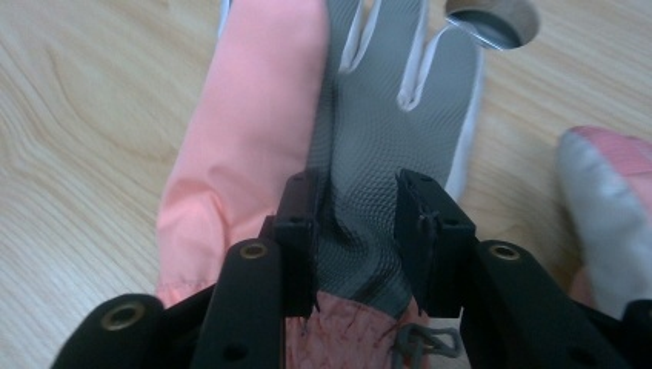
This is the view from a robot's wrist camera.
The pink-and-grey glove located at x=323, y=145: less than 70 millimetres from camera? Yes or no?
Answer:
no
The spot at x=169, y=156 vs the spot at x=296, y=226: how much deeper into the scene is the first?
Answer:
Roughly 71 millimetres farther from the camera.
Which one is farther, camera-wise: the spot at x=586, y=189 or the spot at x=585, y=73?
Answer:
The spot at x=585, y=73 lies farther out.
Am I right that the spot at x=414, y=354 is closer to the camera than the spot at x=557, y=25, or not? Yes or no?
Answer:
yes
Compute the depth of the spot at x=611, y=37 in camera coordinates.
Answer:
That's 170 millimetres.
